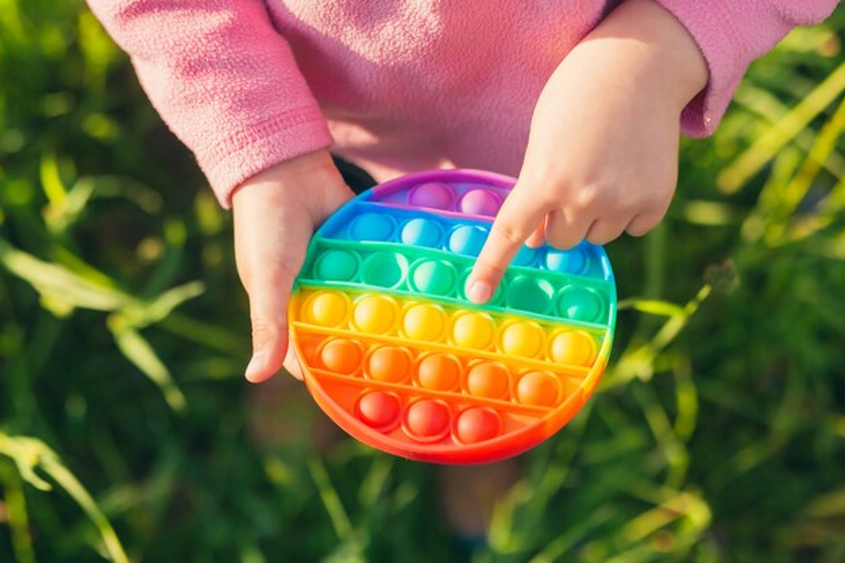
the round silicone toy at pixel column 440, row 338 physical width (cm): 12.2
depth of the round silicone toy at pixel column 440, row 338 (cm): 55.1
